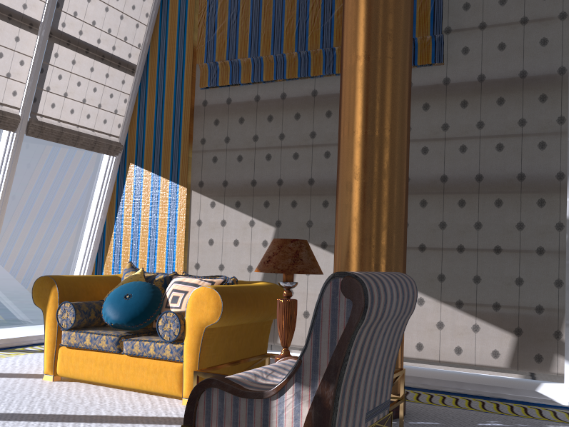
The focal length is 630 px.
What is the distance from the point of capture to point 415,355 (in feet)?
19.0

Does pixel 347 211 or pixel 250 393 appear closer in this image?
pixel 250 393

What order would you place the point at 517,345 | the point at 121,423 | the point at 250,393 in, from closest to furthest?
the point at 250,393, the point at 121,423, the point at 517,345

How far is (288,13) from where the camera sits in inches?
255

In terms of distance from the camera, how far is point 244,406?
2513mm

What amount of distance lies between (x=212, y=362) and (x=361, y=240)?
133 cm

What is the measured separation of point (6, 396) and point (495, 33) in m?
4.96

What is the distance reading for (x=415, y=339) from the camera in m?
5.79

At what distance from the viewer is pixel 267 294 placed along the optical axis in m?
4.78

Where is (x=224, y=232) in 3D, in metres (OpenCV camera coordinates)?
(-0.64, 0.20, 6.78)

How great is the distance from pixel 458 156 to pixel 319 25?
191cm

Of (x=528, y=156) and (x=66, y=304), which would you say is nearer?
(x=66, y=304)

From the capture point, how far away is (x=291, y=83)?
6574mm

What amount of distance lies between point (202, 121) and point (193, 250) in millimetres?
1426

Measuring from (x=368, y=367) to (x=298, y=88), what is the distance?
14.4 feet

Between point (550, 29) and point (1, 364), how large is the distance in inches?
220

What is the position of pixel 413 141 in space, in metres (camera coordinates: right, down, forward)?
(1.21, -0.67, 5.95)

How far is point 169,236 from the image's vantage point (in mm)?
7051

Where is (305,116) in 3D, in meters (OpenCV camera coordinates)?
(0.21, -0.98, 6.47)

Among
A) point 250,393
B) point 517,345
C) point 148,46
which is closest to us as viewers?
point 250,393

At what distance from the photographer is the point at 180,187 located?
23.1 feet

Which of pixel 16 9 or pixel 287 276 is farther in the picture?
pixel 16 9

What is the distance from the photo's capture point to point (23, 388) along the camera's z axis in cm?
460
